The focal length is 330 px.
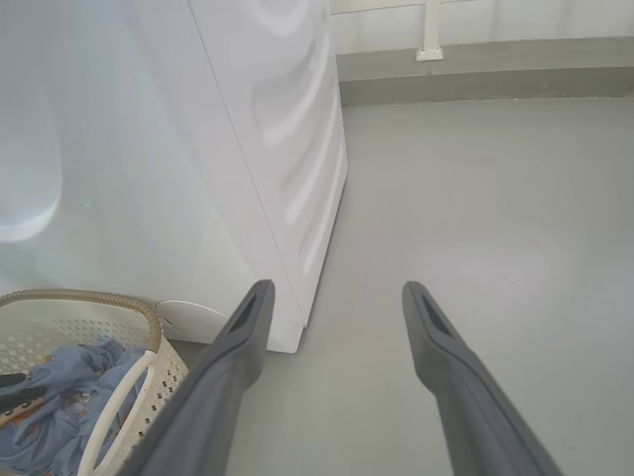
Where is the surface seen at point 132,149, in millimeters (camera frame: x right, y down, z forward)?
(-120, -57, 219)

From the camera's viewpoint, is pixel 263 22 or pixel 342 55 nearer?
pixel 263 22

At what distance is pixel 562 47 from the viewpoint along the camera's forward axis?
0.905 metres

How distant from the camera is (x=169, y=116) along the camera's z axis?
196 millimetres

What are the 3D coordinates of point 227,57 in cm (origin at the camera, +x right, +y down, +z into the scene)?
(-6.3, -12.7, 24.0)

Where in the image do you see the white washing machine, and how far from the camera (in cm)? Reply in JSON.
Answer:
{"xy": [170, 131], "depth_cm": 20.2}

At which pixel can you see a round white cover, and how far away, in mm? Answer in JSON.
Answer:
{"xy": [189, 320], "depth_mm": 397}

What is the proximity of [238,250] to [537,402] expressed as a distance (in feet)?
1.264

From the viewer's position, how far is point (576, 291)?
1.487ft

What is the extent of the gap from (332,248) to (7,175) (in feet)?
1.411

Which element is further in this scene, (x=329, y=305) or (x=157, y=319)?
(x=329, y=305)

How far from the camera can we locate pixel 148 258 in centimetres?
31.1

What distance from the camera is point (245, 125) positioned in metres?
0.271

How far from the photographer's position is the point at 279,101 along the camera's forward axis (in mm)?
335

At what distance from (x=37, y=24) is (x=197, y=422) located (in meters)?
0.219

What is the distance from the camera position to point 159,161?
221mm

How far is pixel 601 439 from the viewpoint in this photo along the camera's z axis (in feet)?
1.044

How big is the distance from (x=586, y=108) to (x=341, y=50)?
72.7 centimetres

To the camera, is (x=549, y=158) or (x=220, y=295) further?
(x=549, y=158)
